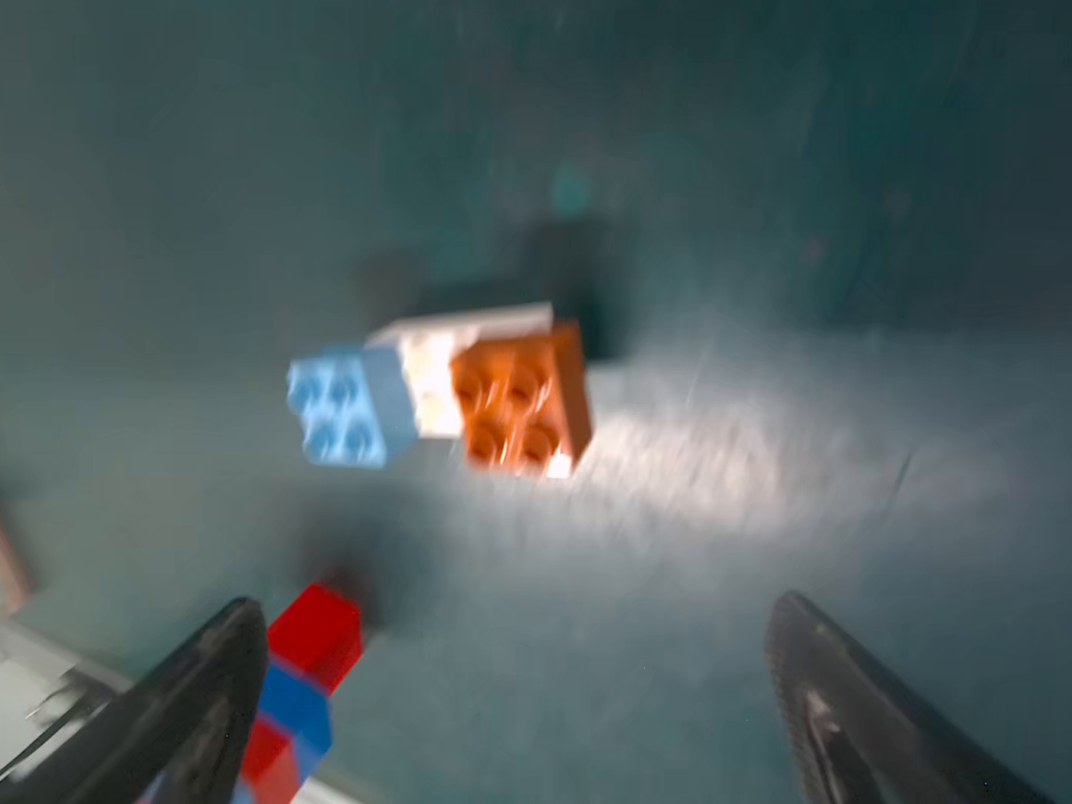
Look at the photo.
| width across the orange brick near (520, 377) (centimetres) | 3.4 |
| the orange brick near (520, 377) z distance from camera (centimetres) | 13.3 |
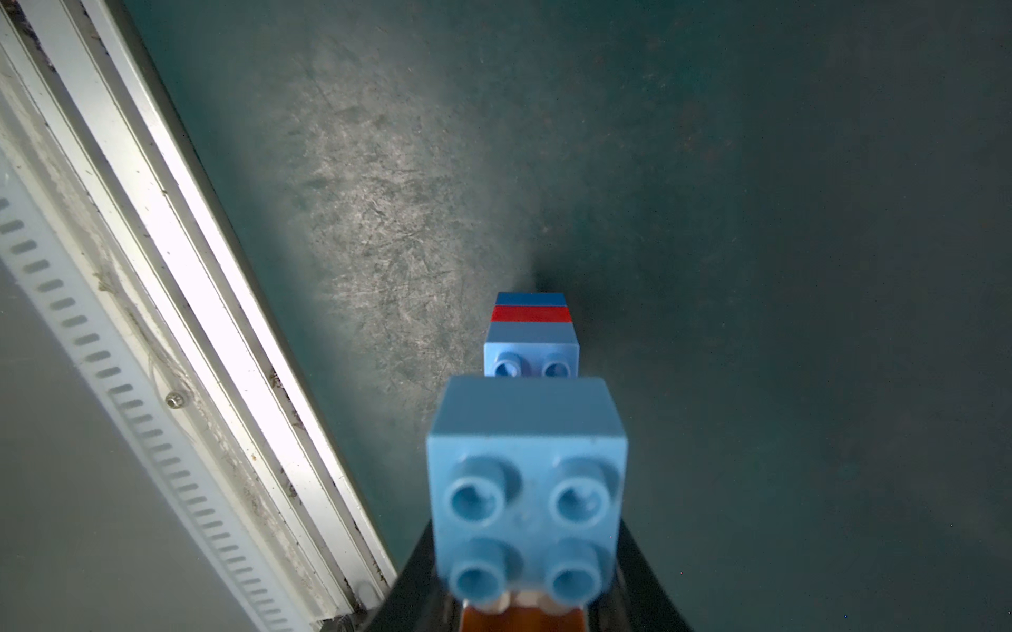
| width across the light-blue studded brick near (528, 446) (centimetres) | 3.1 |
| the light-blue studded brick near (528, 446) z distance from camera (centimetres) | 5.6 |
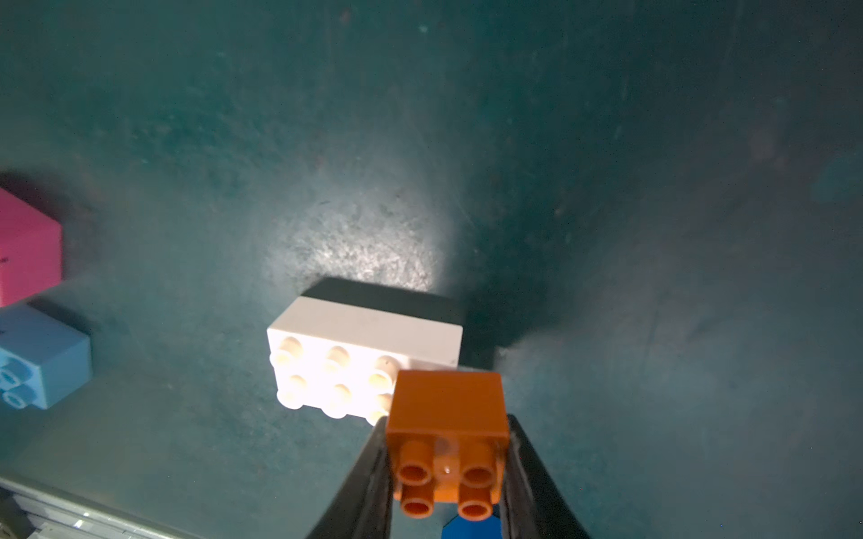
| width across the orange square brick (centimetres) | 3.0 |
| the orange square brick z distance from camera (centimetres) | 7.6 |
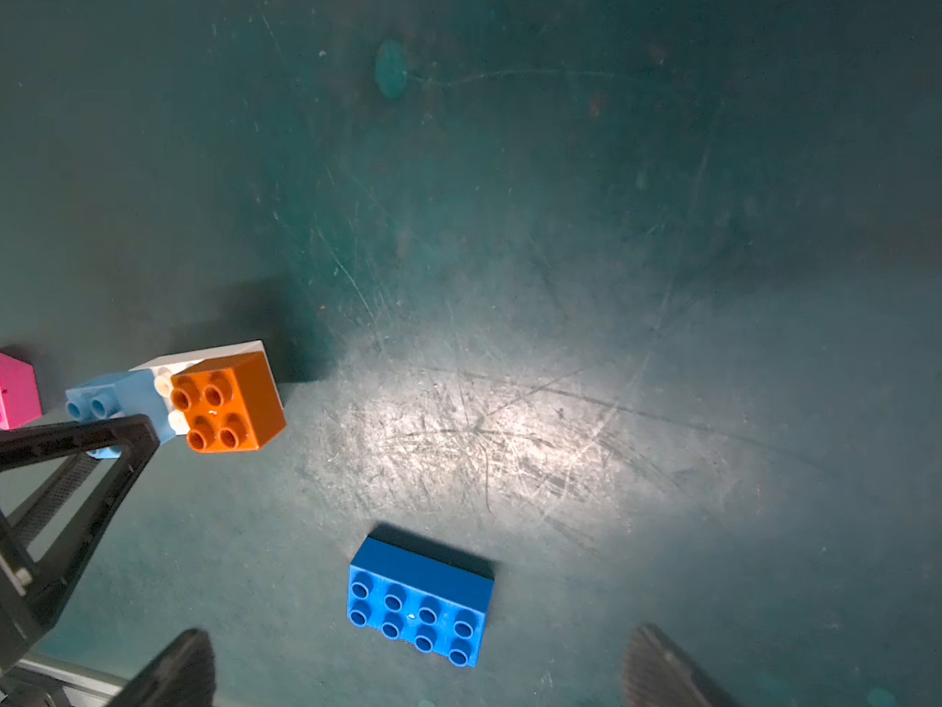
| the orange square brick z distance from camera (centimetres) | 17.5 |
